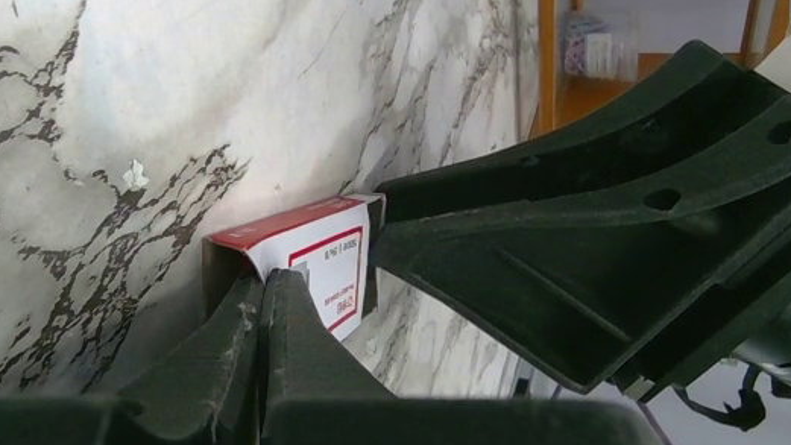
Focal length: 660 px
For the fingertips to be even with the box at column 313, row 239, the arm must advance 17 millimeters.
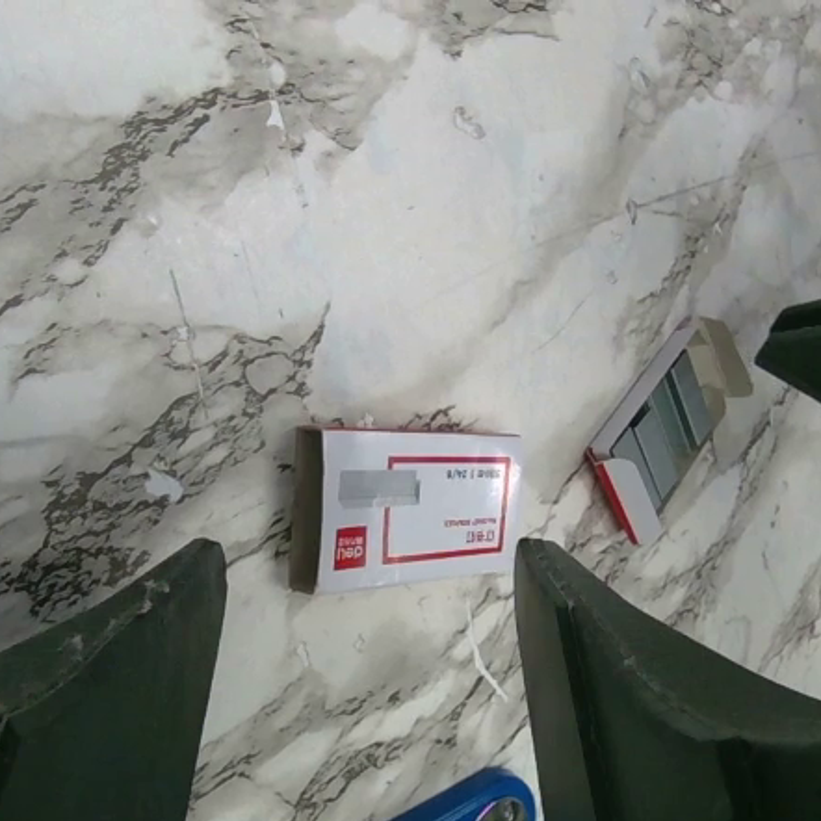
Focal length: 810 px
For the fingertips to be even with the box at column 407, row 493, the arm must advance 41 millimeters.
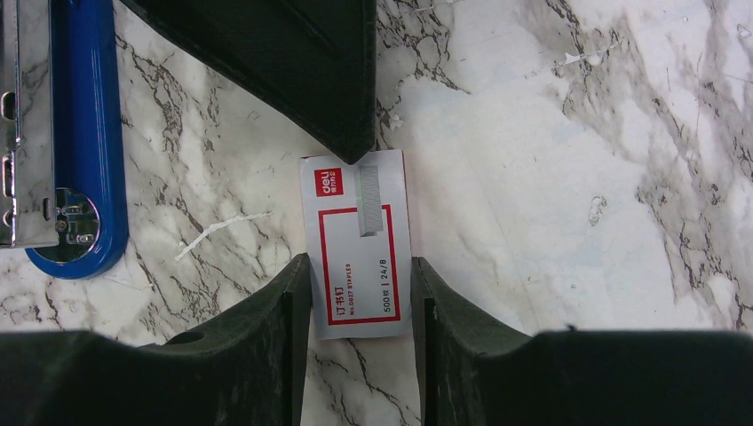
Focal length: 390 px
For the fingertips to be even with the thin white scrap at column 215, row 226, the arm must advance 14 millimeters.
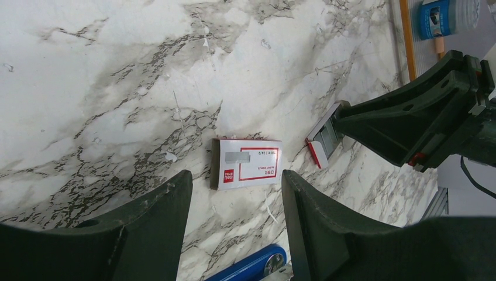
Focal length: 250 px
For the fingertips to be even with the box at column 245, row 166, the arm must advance 37 millimeters.
